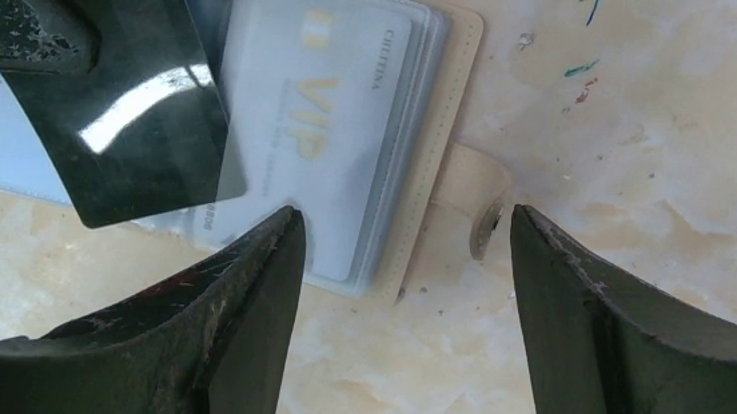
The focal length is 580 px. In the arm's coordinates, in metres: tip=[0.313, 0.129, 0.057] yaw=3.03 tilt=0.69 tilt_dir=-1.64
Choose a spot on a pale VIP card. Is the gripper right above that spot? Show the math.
Pale VIP card: pixel (310, 74)
Going straight down, the gripper lands at: (412, 181)
Error right in the image ≈ -0.030 m
Error up in the image ≈ 0.035 m
Image right, in the arm's axes = (cos(yaw), sin(yaw)) = (cos(3.03), sin(3.03)) = (-0.994, 0.111)
Image up, in the arm's axes = (-sin(yaw), cos(yaw)) = (-0.111, -0.994)
Move = error right · image right + error up · image up = -0.030 · (-0.994, 0.111) + 0.035 · (-0.111, -0.994) = (0.026, -0.038) m
Goal = tip + move = (0.313, 0.129) + (0.026, -0.038) = (0.339, 0.091) m
Distance to move = √(0.026² + (-0.038)²) = 0.046 m
Lined up (within 0.02 m)? 0.046 ≥ 0.02, so no
